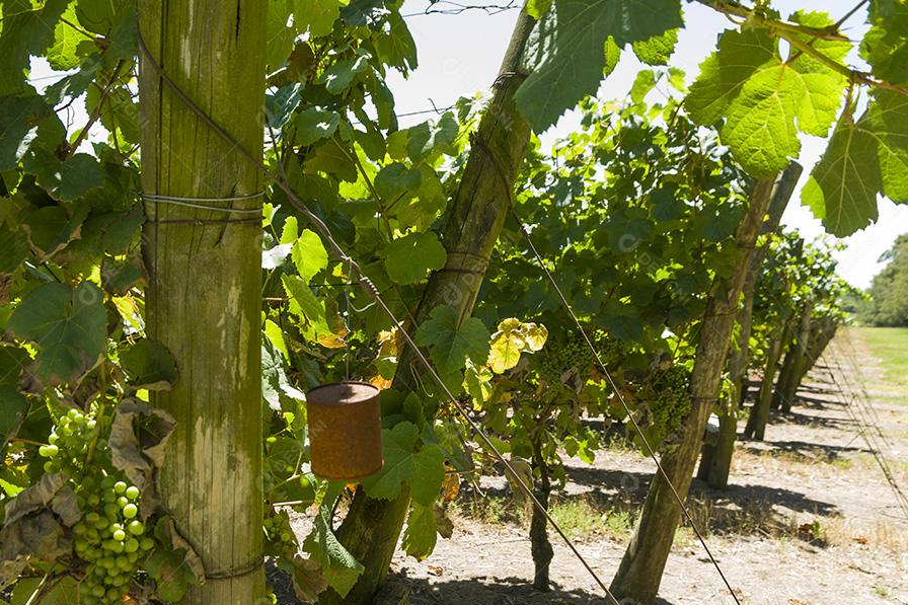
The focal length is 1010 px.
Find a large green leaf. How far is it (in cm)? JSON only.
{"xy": [766, 96], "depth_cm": 87.8}
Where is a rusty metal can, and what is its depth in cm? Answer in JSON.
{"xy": [345, 431], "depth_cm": 102.7}
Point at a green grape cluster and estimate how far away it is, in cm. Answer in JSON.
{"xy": [99, 519], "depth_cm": 91.1}
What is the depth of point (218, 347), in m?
0.906
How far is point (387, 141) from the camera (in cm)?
143.4
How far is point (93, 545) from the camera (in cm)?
91.6
